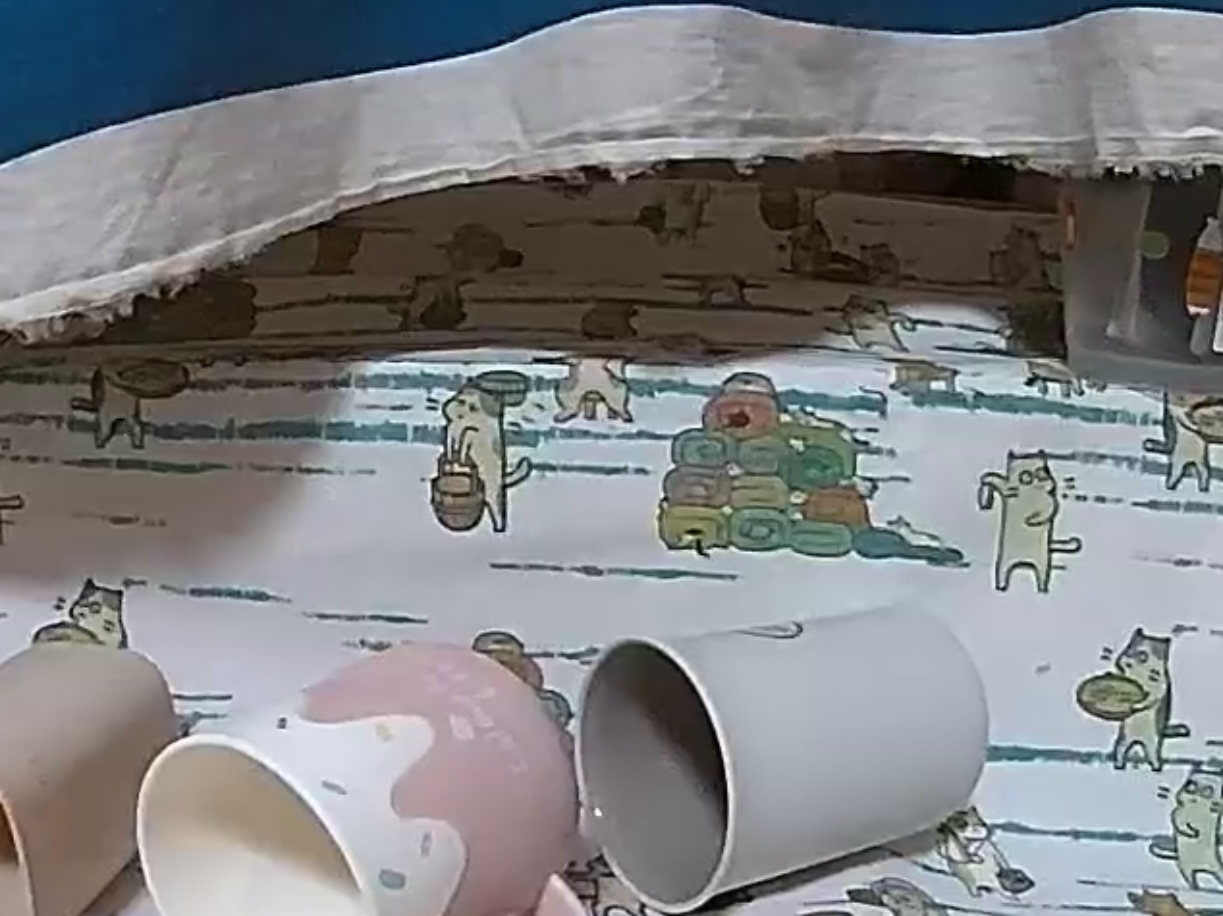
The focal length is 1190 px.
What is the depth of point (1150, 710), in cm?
39.7
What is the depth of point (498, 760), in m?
0.287
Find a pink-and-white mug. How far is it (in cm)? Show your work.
Location: (280, 884)
Opposite edges: (159, 913), (575, 837)
Size in pixels = √((575 − 159)² + (913 − 837)²) = 423 px
Real size ≈ 11.1 cm
Depth = focal length × real size / size in pixels = 1190 × 11.1 / 423 = 31.2 cm
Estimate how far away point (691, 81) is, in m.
0.309
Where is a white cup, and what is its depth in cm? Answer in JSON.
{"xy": [753, 753], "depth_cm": 30.8}
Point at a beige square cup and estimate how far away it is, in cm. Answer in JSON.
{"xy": [35, 797], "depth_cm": 28.8}
